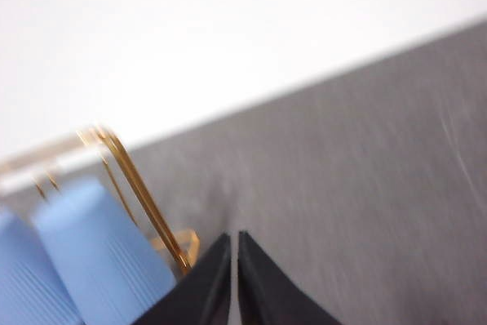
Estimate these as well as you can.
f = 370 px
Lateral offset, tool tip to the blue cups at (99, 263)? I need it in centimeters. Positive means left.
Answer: +10.1
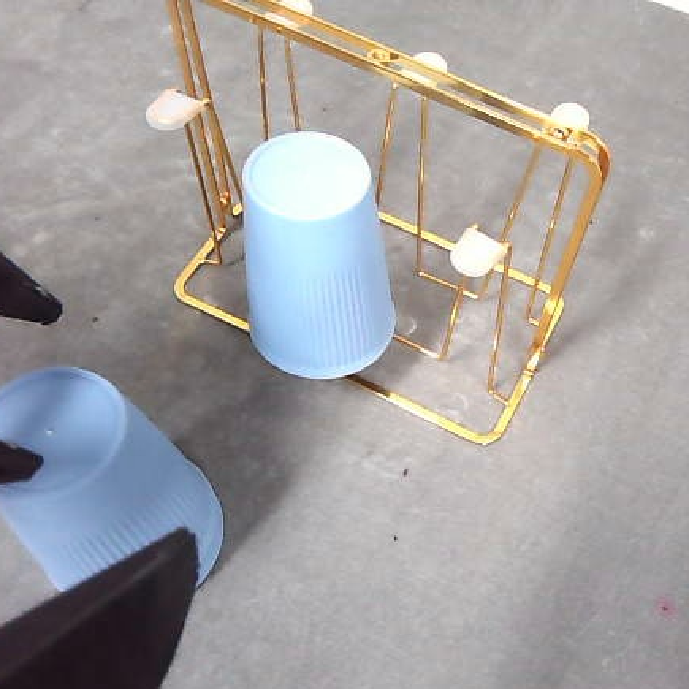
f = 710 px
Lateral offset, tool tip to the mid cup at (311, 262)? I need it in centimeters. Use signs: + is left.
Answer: +6.3
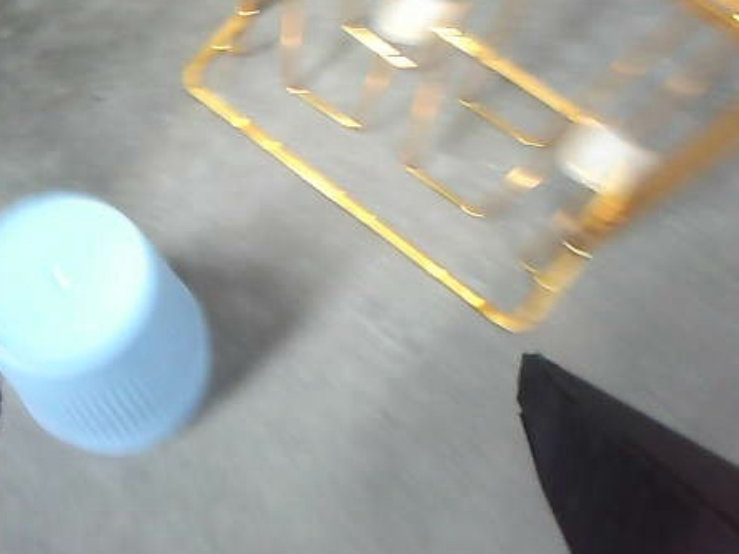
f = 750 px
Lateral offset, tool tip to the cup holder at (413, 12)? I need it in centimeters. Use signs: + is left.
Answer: -5.5
